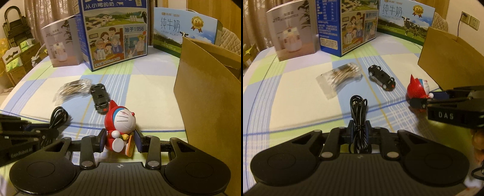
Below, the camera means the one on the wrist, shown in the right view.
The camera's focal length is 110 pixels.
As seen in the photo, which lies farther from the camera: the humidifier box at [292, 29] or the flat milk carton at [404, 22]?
The flat milk carton, it's more distant.
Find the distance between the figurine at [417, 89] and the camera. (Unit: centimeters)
Roughly 17.8 cm.
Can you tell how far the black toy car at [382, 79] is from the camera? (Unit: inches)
The black toy car at [382, 79] sits about 8.9 in away.
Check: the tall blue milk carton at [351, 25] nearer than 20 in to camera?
Yes.
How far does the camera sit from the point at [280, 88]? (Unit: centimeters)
Its depth is about 21.9 cm.
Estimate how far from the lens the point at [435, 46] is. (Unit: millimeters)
Depth: 223 mm.
